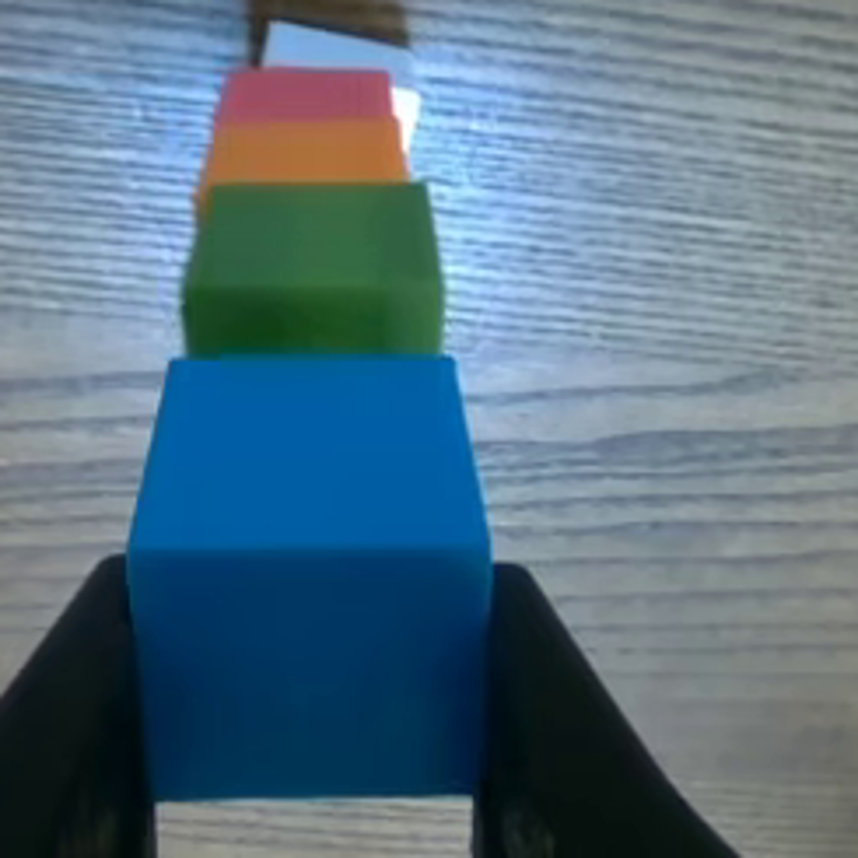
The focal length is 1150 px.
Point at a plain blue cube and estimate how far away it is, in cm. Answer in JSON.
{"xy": [313, 520], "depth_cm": 8.3}
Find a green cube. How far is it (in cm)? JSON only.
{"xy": [313, 278], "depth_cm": 11.5}
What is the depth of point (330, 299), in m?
0.113
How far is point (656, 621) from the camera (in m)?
0.266
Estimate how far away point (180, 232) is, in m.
0.225
